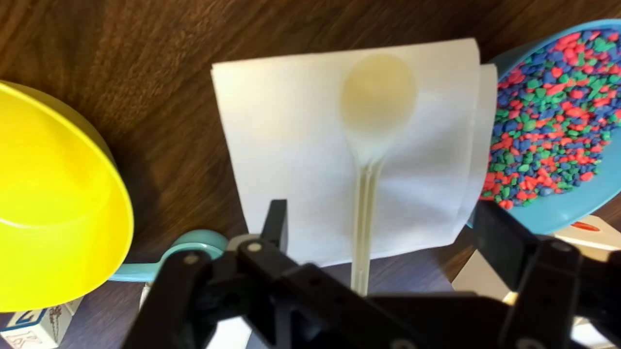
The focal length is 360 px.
**Does the gap between the lens and the blue bowl at x=582, y=203 exceed 100 millimeters? Answer yes or no.**
yes

**Does the gap between the lens and the yellow bowl at x=58, y=169 exceed 400 millimeters? Answer yes or no.**
no

**Does the gap between the lens and the paper towel at x=291, y=145 exceed 400 millimeters? Answer yes or no.**
no

